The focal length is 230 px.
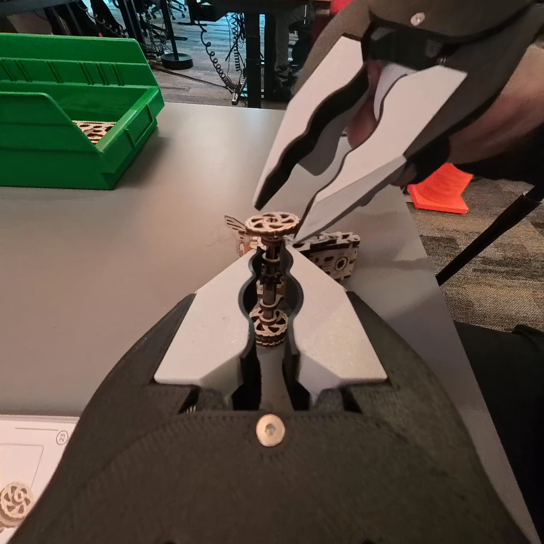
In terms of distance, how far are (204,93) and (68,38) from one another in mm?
2548

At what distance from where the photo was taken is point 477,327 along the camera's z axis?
0.29m

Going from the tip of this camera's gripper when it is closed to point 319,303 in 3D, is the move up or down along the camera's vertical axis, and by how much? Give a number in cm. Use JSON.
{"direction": "down", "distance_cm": 2.8}

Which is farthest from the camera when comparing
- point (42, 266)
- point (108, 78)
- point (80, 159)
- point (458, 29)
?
point (108, 78)

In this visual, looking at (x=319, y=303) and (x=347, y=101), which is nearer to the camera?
(x=319, y=303)

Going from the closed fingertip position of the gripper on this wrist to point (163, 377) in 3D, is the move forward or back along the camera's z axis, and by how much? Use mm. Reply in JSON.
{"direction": "back", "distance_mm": 88}

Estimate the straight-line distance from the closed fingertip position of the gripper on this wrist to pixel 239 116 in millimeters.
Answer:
389

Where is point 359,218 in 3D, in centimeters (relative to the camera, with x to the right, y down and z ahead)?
(10.2, -6.3, 26.7)

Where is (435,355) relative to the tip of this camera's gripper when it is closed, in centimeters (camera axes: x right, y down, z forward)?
(12.7, 8.0, 2.5)

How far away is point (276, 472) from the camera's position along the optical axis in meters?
0.04

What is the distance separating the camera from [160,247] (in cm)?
23.3

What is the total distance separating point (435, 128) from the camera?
0.332 ft

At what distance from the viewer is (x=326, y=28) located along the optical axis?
0.427 ft

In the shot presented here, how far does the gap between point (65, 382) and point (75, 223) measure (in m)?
0.17

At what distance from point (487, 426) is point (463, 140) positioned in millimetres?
185

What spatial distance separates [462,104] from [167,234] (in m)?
0.24

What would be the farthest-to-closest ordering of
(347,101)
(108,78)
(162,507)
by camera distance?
1. (108,78)
2. (347,101)
3. (162,507)

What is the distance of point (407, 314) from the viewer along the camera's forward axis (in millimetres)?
197

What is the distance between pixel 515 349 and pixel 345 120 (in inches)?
10.29

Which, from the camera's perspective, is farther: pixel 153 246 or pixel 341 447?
pixel 153 246

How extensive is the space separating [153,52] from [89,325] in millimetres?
4180

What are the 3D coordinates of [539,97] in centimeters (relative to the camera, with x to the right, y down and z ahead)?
(14.8, -9.6, 12.6)

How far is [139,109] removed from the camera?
30.7cm

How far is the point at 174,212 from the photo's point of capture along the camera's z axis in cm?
26.5

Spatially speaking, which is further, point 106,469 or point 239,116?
point 239,116

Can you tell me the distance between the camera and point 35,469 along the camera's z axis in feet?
0.37

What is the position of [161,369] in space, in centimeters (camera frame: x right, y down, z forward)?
(-3.2, 2.8, 6.5)
